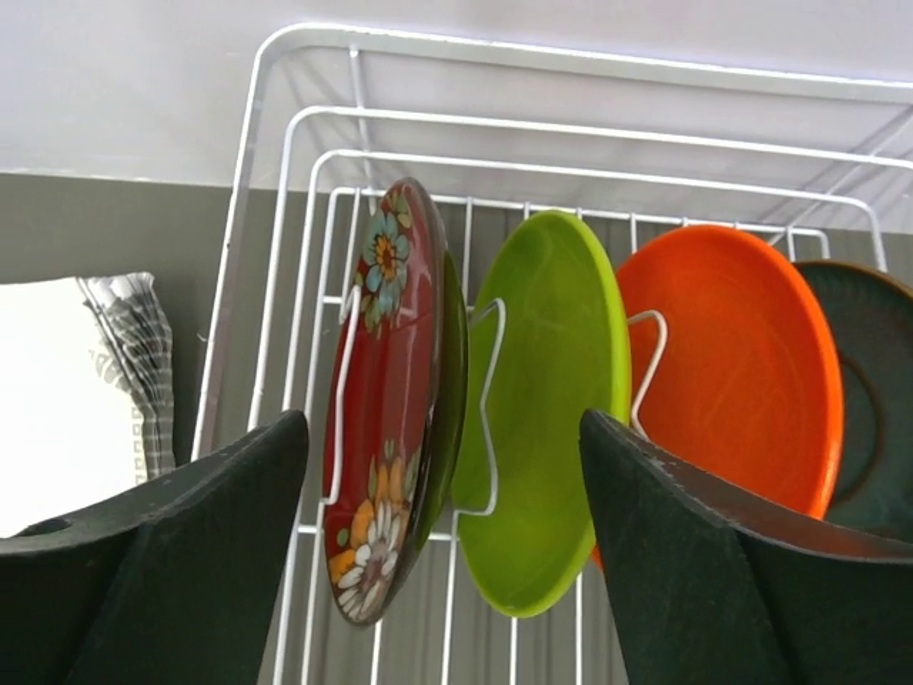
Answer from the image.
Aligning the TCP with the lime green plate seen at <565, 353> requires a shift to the right.
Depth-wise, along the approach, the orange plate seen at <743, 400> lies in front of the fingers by 2.6cm.
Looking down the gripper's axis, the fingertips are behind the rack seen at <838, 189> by 16.6cm.
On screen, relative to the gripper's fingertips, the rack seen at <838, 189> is higher.
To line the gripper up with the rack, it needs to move 20.2cm to the right.
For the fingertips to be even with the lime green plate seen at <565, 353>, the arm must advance 3.2cm.
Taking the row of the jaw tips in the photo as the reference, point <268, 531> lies below it.
